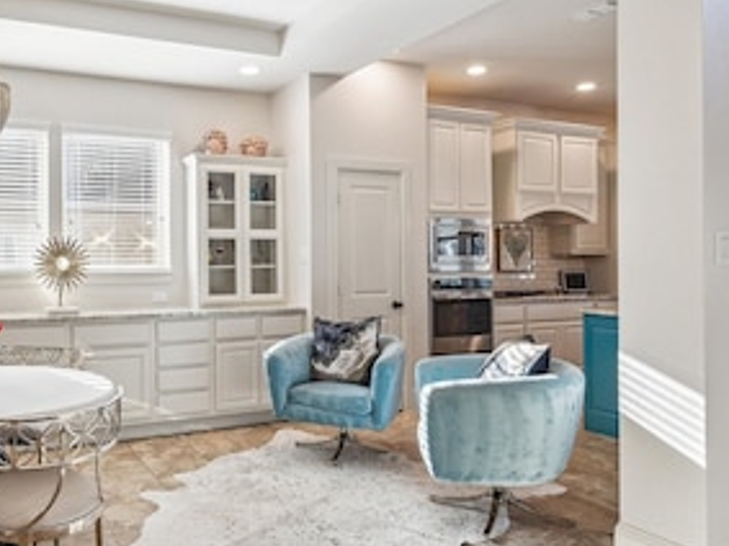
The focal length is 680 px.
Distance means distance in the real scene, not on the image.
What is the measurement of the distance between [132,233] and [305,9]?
2123mm

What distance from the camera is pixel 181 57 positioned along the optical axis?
4.50m

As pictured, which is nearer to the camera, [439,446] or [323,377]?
[439,446]

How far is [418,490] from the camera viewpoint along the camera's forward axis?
377 cm

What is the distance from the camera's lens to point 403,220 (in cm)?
558

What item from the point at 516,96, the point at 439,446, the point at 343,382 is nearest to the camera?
the point at 439,446

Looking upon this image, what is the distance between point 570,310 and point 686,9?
4.24m

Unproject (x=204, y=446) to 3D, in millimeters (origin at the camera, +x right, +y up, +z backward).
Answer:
(-1076, -1137, -4428)

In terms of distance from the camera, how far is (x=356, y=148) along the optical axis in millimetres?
5345

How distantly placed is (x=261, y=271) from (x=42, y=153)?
191 cm

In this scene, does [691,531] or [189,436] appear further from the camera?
[189,436]

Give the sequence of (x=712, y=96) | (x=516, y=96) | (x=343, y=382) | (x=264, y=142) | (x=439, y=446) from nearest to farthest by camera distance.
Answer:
(x=712, y=96)
(x=439, y=446)
(x=343, y=382)
(x=264, y=142)
(x=516, y=96)

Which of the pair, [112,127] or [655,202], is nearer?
[655,202]

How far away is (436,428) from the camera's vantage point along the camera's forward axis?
3.25 m

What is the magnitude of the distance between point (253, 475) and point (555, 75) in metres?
4.34

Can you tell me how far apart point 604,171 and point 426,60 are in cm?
309

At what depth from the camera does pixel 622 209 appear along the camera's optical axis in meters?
2.94

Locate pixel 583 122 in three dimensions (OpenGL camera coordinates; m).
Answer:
(2.31, 1.69, -8.07)

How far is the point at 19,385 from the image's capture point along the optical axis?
2.66 metres

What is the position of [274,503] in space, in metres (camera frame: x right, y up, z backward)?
(-0.48, -1.15, -3.47)

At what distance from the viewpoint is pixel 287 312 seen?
5126 millimetres

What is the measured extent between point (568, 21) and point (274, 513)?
12.0 ft

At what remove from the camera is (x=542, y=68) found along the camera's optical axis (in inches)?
236
